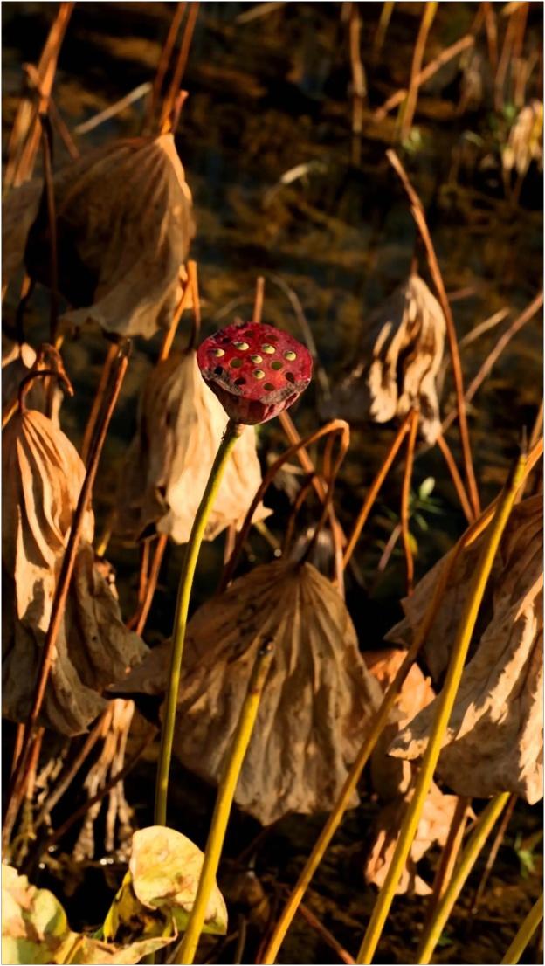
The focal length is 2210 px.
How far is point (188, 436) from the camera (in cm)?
247.9
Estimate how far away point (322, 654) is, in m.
2.199
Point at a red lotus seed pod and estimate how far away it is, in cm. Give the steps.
Position in the image: (254, 370)
Endpoints: (197, 355), (307, 384)
Apparent span = √((307 - 197)² + (384 - 355)²) = 114 px
True span ≈ 8.6 cm
Distance = focal length · true span / apparent span = 2210 · 8.6 / 114 = 166.7 cm
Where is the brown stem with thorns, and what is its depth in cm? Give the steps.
Position in the image: (451, 325)
Endpoints: (392, 151), (479, 510)
Apparent span = √((479 - 392)² + (510 - 151)²) = 369 px
True span ≈ 43.6 cm
Distance = focal length · true span / apparent span = 2210 · 43.6 / 369 = 261.1 cm
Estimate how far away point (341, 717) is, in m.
2.224
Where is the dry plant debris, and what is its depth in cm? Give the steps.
Position in the image: (293, 689)
Endpoints: (258, 567), (285, 812)
Apparent span = √((285 - 258)² + (812 - 567)²) = 246 px
True span ≈ 24.6 cm
Distance = focal length · true span / apparent span = 2210 · 24.6 / 246 = 221.0 cm
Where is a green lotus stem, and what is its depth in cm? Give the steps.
Position in the image: (183, 610)
Endpoints: (155, 822), (230, 419)
Apparent span = √((230 - 155)² + (822 - 419)²) = 410 px
True span ≈ 33.0 cm
Distance = focal length · true span / apparent span = 2210 · 33.0 / 410 = 177.9 cm
